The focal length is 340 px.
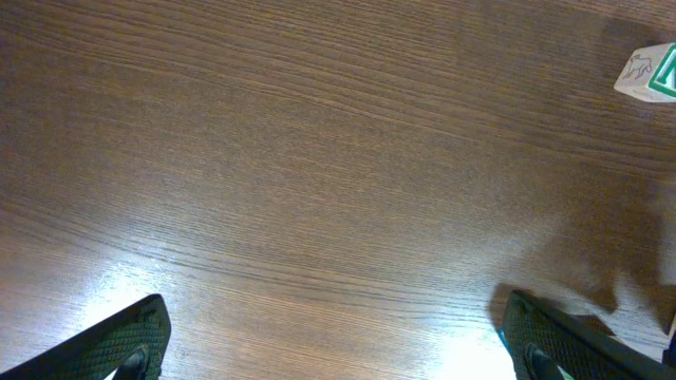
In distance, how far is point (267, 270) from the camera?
0.307 meters

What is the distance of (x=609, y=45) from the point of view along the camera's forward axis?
251mm

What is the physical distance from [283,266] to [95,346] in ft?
0.793

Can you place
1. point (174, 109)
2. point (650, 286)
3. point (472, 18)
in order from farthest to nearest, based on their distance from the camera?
1. point (650, 286)
2. point (174, 109)
3. point (472, 18)

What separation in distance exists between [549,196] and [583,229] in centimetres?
4.3

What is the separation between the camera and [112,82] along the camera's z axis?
0.894ft

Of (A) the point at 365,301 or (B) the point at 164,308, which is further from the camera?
(A) the point at 365,301

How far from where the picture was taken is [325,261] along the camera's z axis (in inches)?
11.92

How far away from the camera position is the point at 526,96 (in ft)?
0.861

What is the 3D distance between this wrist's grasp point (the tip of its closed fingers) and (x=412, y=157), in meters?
0.201

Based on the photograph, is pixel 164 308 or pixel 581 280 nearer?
pixel 164 308

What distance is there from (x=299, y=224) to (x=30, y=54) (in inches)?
9.98

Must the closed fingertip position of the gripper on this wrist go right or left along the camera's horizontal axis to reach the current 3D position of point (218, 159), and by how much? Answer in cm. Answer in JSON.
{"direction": "left", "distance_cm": 10.1}

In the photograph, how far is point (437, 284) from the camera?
0.997 feet

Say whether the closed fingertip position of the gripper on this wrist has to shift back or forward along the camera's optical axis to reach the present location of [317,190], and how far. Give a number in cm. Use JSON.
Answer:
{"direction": "forward", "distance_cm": 19.2}

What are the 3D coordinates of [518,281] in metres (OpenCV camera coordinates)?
(0.156, 0.080, 0.300)

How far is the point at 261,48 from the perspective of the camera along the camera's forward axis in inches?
10.30

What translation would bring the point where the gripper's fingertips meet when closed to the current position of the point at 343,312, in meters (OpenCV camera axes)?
(0.004, 0.079, 0.220)

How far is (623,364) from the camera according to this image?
6.2cm

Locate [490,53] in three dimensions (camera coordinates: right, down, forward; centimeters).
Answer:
(11.3, -10.3, 25.6)

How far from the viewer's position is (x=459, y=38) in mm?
254

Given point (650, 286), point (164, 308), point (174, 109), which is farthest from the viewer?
point (650, 286)

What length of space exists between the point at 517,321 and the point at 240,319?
0.285m

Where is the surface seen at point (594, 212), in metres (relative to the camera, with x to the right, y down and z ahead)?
(0.211, 0.018, 0.282)

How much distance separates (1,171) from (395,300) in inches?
14.30

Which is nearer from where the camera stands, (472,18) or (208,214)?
(472,18)

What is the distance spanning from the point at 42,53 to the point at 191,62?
12.0 centimetres
